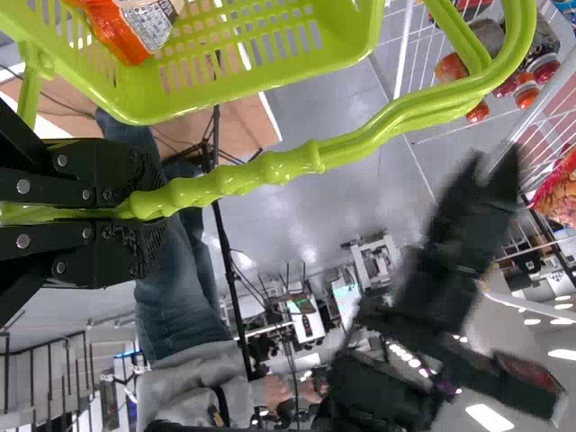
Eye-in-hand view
[INFO] the bright green plastic basket near (346, 59) camera distance: 34.8 cm
[INFO] the spot at (175, 51) camera distance: 37.8 cm
[INFO] the spot at (183, 41) camera distance: 37.7 cm
[INFO] the spot at (171, 65) camera distance: 37.9 cm
[INFO] the spot at (193, 184) camera distance: 17.8 cm
[INFO] the spot at (222, 93) camera distance: 37.4 cm
[INFO] the spot at (265, 20) camera range: 37.0 cm
